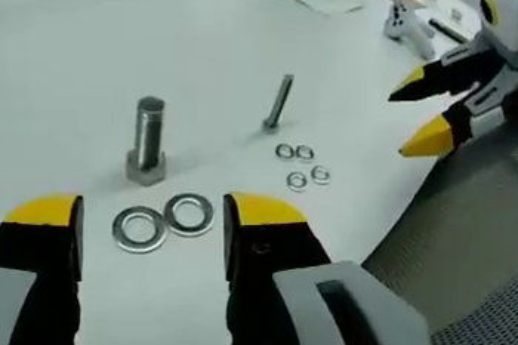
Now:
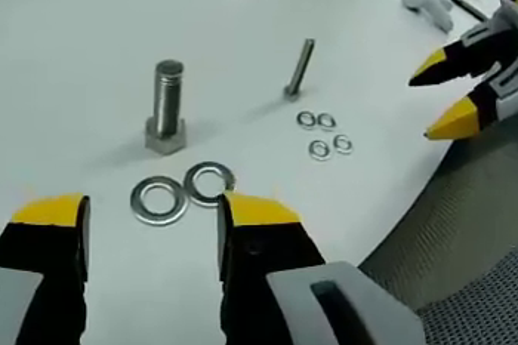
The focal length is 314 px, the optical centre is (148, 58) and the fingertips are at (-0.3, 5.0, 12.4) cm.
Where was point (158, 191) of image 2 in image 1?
[139, 220]
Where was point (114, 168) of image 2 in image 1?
[97, 194]
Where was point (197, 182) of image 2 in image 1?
[176, 213]
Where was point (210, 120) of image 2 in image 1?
[191, 152]
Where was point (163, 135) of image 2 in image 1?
[144, 167]
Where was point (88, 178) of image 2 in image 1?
[76, 190]
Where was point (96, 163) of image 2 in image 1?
[80, 191]
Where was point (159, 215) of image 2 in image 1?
[139, 243]
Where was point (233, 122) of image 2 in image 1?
[213, 153]
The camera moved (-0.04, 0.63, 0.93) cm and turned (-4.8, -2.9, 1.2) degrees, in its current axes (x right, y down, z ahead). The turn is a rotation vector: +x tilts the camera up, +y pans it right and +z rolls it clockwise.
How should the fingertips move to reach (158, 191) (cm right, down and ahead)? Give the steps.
In image 1: (139, 220)
Lens distortion: too large to triangulate
Estimated depth ≈ 19.4 cm
Right of the camera ≈ 0.7 cm
Down from the camera ≈ 8.8 cm
Offset = (right, down, depth) - fingertips = (0.7, 8.8, 19.4) - (-0.3, 5.0, 12.4) = (1.0, 3.8, 7.0) cm
Between the fingers? no
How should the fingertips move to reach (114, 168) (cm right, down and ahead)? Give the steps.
In image 1: (97, 194)
Lens distortion: too large to triangulate
Estimated depth ≈ 20.9 cm
Right of the camera ≈ -2.4 cm
Down from the camera ≈ 7.7 cm
Offset = (right, down, depth) - fingertips = (-2.4, 7.7, 20.9) - (-0.3, 5.0, 12.4) = (-2.1, 2.7, 8.5) cm
Between the fingers? no
